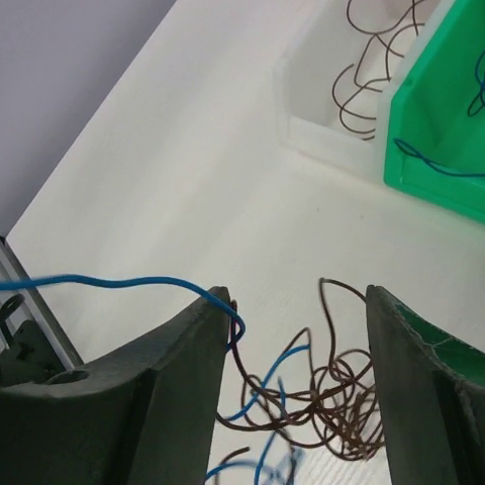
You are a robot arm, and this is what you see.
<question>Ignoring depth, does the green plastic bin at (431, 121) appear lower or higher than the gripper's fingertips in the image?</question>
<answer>higher</answer>
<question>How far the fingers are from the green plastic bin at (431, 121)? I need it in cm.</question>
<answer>22.9 centimetres</answer>
